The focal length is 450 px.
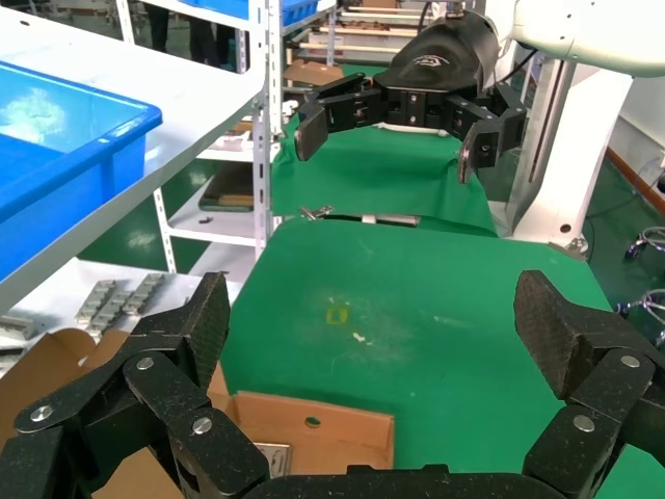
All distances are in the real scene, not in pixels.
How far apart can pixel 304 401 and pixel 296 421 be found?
28 millimetres

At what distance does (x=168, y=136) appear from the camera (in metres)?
0.507

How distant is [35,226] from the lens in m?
0.306

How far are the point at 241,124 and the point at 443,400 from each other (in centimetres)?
128.0

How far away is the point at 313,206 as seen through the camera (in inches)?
55.87

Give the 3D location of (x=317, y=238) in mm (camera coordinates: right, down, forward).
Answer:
(-28, -20, 862)

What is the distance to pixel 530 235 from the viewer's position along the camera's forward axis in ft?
6.166

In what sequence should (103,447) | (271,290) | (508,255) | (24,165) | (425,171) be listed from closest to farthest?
(103,447), (24,165), (271,290), (508,255), (425,171)

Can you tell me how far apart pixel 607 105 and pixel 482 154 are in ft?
5.266

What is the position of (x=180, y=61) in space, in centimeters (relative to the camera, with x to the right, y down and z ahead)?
(-23.6, -29.1, 70.5)

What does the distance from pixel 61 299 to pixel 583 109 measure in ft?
5.531

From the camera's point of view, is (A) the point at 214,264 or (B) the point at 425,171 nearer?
(B) the point at 425,171

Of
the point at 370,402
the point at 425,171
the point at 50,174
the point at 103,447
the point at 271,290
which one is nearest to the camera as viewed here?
the point at 103,447

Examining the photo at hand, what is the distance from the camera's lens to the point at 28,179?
11.50 inches

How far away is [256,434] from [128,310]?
1.414 ft

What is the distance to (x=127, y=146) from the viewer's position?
37.6 cm

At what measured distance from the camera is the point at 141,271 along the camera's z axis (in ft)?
3.074

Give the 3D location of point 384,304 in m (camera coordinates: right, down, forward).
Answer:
(0.083, 0.086, 0.711)

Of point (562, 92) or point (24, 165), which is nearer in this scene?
point (24, 165)

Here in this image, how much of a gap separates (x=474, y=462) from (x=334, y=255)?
42.2 centimetres

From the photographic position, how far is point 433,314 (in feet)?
2.272

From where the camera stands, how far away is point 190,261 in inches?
74.95

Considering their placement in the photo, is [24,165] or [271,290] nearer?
[24,165]
